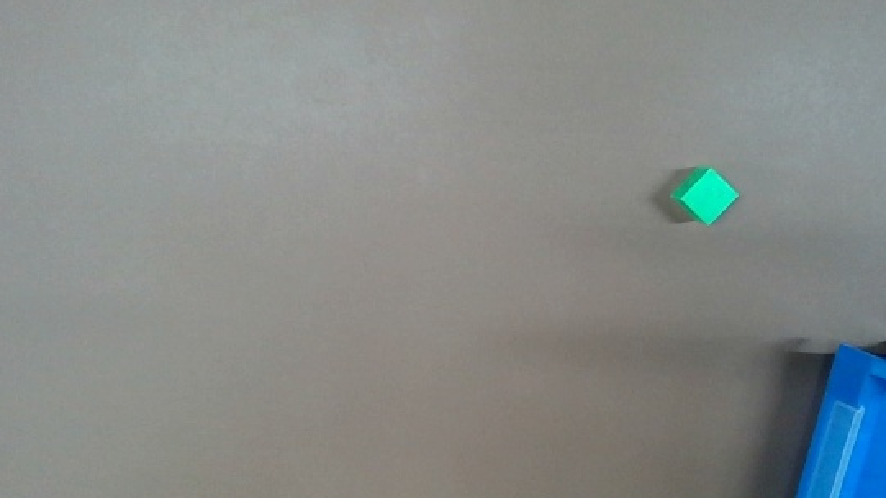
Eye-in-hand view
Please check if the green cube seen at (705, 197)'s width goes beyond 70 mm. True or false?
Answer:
False
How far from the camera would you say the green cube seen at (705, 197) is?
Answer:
52.8 cm
